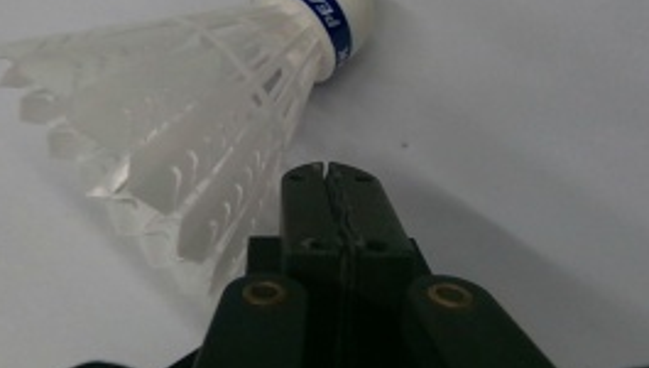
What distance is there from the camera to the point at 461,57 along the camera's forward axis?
131 mm

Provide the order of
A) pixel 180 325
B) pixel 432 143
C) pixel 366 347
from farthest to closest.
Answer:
pixel 432 143 > pixel 180 325 > pixel 366 347

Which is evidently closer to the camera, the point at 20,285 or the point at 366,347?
the point at 366,347

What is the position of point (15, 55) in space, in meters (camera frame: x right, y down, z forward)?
(-0.088, -0.037, 0.143)

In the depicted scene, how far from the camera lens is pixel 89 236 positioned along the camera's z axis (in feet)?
0.431

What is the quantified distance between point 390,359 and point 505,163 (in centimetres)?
6.3

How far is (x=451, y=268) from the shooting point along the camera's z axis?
120mm

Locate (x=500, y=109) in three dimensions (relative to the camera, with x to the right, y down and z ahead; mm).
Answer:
(40, -17, 127)

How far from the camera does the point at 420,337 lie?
0.216 ft

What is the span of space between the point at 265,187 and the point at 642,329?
81 mm

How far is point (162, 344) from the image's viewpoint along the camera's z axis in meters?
0.108

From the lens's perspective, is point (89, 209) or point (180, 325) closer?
point (180, 325)

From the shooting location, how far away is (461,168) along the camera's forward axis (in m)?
0.125

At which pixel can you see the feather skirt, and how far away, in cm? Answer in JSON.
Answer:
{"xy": [204, 133], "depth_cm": 10.9}

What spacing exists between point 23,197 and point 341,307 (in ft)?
0.339

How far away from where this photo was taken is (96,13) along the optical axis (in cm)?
14.6

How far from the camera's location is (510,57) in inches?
5.09
